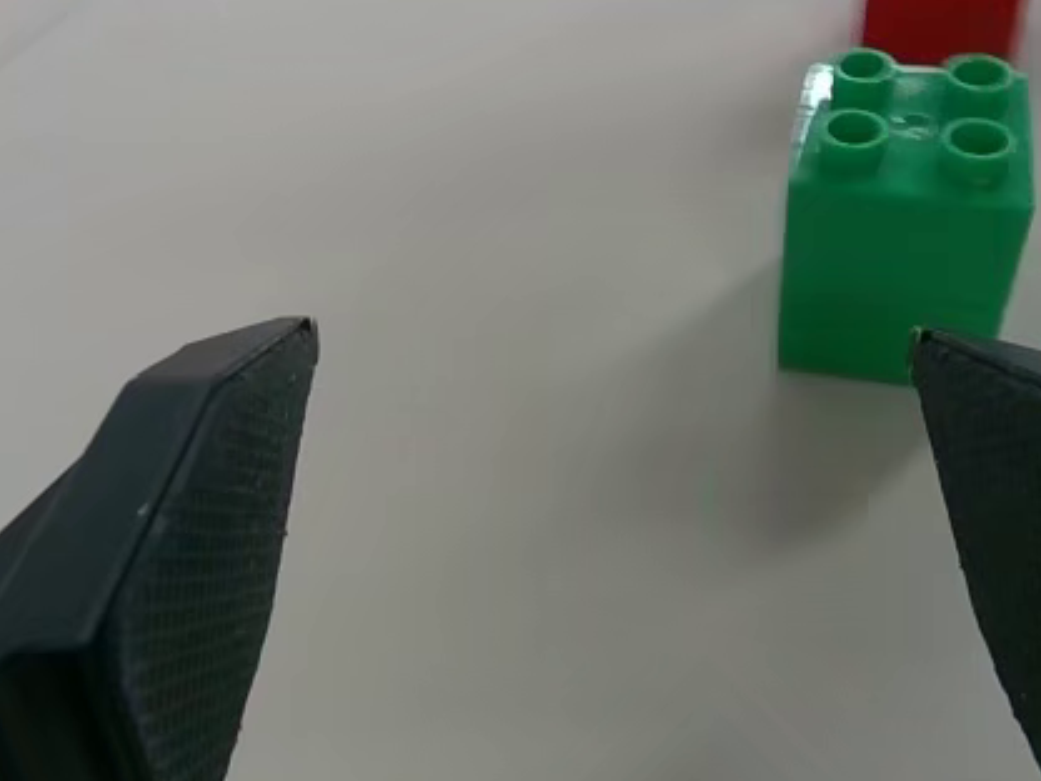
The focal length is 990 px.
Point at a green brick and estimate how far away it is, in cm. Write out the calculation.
Location: (912, 191)
Edge pixels: (786, 209), (1028, 224)
Size in the image = sqrt((1028 - 786)^2 + (224 - 209)^2) = 242 px
True size ≈ 3.3 cm
Distance from the camera = focal length * true size / size in the image = 990 * 3.3 / 242 = 13.5 cm
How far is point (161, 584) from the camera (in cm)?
6.2
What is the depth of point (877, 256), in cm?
14.8
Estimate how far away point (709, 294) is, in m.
0.18
